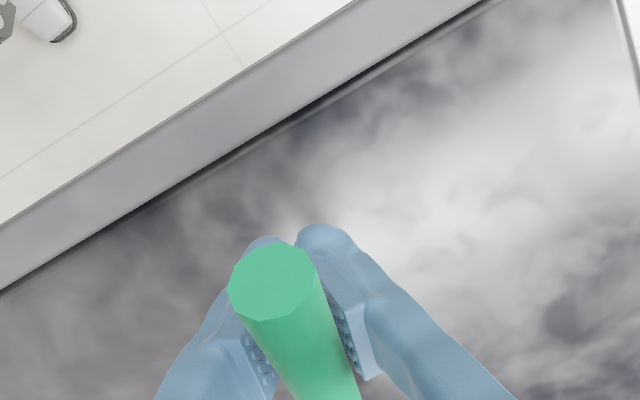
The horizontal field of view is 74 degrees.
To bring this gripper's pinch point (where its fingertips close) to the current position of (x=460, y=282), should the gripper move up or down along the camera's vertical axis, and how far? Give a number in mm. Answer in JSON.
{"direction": "down", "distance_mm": 20}

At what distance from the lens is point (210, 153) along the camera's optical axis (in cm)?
14.9

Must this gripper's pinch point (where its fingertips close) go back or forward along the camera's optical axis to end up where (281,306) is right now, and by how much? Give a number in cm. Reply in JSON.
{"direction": "back", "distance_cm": 6.4}

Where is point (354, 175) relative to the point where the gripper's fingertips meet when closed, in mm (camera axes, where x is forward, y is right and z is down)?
(53, 21, -32)

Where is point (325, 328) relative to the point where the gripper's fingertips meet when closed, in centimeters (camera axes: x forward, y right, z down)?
(-5.4, 0.7, 0.3)

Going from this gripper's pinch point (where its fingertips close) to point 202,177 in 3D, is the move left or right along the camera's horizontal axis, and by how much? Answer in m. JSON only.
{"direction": "left", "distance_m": 0.045}

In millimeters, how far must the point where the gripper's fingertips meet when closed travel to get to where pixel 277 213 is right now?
62

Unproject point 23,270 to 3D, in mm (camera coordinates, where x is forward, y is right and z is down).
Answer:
(163, -114, 27)

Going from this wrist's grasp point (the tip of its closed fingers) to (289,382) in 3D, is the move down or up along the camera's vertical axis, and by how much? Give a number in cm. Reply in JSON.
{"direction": "down", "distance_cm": 1.8}

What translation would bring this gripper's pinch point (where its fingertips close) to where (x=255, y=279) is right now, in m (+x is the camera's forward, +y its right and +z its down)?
(-0.060, -0.006, -0.007)

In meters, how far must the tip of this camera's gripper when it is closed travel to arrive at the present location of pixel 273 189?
0.061

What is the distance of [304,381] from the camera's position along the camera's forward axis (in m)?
0.088

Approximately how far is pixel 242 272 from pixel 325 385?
34mm

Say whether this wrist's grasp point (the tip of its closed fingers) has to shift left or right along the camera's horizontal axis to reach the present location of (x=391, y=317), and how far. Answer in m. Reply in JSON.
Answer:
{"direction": "right", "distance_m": 0.020}

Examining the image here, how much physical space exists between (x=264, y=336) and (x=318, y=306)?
0.011m

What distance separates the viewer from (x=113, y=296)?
20.5 centimetres

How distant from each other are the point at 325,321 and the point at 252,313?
0.017 metres

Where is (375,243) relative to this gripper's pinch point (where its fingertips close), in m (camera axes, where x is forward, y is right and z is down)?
(0.067, 0.032, 0.000)

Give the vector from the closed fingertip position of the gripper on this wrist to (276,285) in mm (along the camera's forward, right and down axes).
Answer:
(-61, -2, -6)

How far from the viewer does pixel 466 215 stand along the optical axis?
0.198 meters
